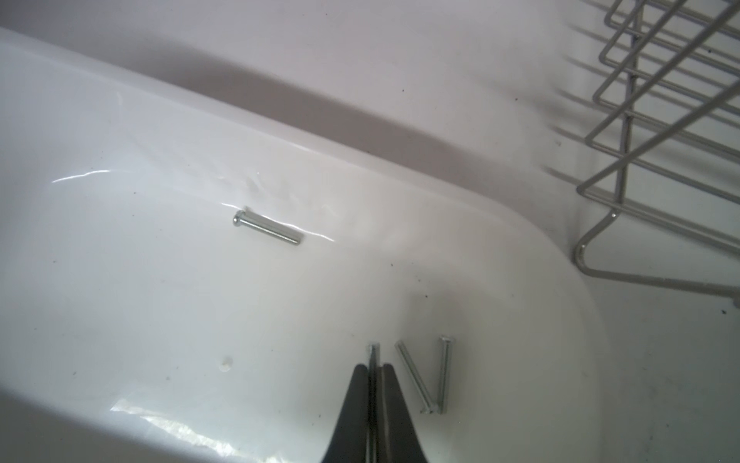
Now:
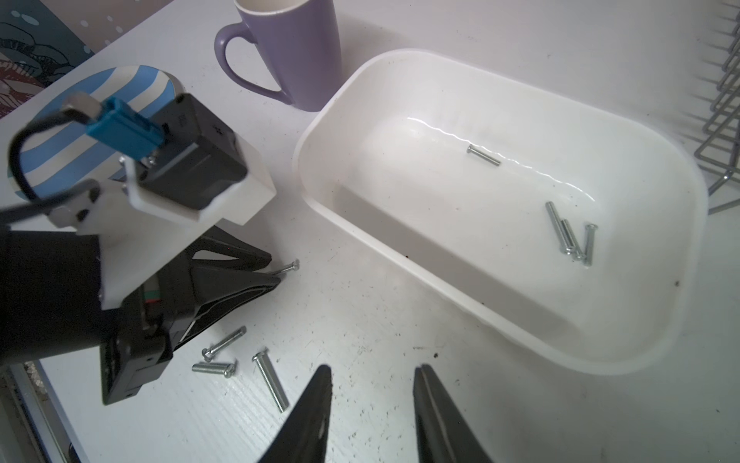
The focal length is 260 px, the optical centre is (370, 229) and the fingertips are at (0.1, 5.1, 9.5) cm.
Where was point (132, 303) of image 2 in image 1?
out of view
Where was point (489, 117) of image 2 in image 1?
[261, 172]
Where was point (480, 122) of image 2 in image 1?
[248, 178]
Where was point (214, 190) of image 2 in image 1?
out of view
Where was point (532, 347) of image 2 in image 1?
out of view
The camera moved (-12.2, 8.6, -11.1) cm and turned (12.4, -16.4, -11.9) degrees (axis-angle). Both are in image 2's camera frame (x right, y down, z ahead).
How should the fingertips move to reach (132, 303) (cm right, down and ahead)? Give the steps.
In image 1: out of view, so can't triangulate
Depth by eye ≈ 11.7 cm
Right of the camera ≈ -10.8 cm
Down from the camera ≈ 3.1 cm
From the fingertips = (right, down, depth) − fingertips = (-10.8, 3.1, 11.7) − (0.1, 5.1, 9.5) = (-10.9, -2.0, 2.2) cm
If I closed now, would that point be between the fingertips? no
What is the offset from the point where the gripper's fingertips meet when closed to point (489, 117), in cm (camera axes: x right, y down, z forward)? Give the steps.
In image 1: (261, 172)
Lens distortion: small
With the camera's turn undone = (261, 172) rotated by (-12.4, 16.4, 11.9) degrees = (350, 219)
Parallax in x = 350 − 489 = -139 px
Pixels from centre = 350 − 370 = -20 px
Depth = (focal length × move right − pixels from centre × move ahead) ÷ parallax = (260 × (-12.2) − (-20) × (-11.1)) ÷ (-139) = (-3172 − 222) ÷ (-139) = -3394 ÷ (-139) = 24.4 cm
Right of the camera ≈ 11.2 cm
Down from the camera ≈ -9.8 cm
From the fingertips = (right, down, depth) − fingertips = (11.2, -9.8, 24.4) − (0.1, 5.1, 9.5) = (11.1, -14.9, 14.9) cm
If I closed now, would that point be between the fingertips? no
